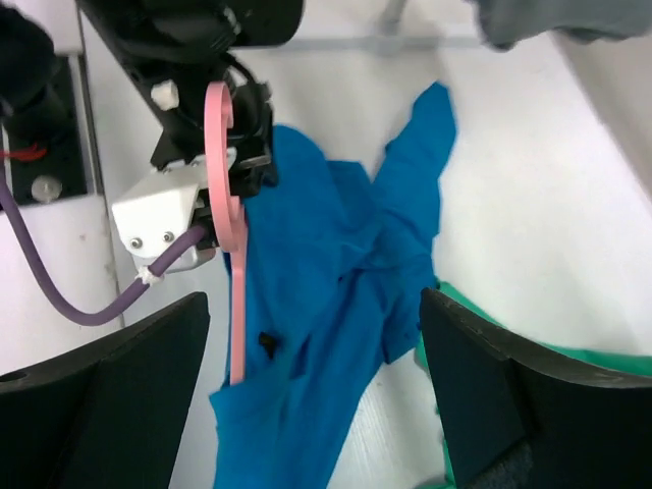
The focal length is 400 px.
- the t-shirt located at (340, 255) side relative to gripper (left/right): right
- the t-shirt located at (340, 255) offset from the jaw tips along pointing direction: 17 cm
